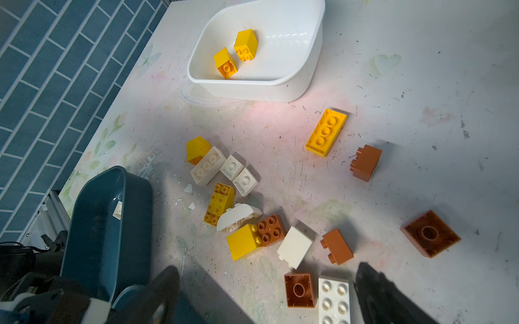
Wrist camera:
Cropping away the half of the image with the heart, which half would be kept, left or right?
Left.
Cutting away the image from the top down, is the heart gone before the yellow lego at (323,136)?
Yes.
